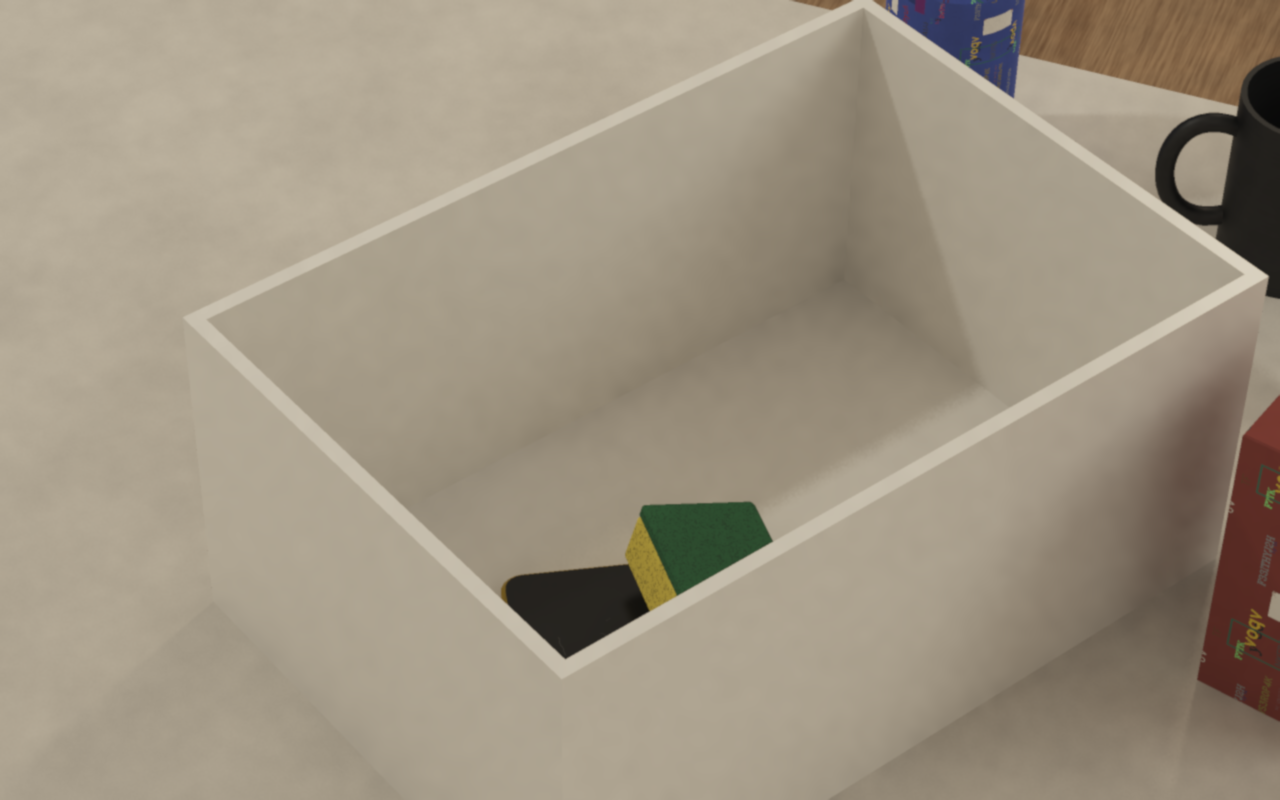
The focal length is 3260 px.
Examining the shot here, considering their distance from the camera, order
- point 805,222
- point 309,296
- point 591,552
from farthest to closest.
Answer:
point 805,222
point 591,552
point 309,296

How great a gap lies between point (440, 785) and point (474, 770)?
0.04 m

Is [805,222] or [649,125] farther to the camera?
[805,222]

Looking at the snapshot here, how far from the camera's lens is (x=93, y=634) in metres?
1.46

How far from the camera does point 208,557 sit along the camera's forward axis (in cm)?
145.7

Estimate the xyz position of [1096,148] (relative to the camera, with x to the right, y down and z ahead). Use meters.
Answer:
(0.242, -0.134, 1.731)

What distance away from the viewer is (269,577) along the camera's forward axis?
140.8 cm

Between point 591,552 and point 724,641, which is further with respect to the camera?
point 591,552

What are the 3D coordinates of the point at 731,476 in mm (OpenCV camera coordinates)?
(43, 36, 1537)

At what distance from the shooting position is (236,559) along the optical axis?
4.693 feet

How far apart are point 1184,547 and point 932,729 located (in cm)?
15.4

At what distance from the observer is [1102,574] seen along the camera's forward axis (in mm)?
1442

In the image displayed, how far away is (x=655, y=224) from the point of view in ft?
4.99

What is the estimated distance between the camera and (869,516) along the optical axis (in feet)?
4.23

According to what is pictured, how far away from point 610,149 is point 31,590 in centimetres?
33.0

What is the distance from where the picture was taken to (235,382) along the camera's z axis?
1.34m

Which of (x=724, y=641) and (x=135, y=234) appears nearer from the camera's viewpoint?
(x=724, y=641)

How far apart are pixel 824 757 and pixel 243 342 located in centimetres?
30.2

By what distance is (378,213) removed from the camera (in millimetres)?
1683

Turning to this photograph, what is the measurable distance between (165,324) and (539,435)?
205mm

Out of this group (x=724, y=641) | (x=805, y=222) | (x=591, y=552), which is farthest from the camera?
(x=805, y=222)

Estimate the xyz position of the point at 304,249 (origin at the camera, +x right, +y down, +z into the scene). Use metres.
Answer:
(-0.171, -0.077, 1.661)

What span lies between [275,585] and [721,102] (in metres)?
0.31
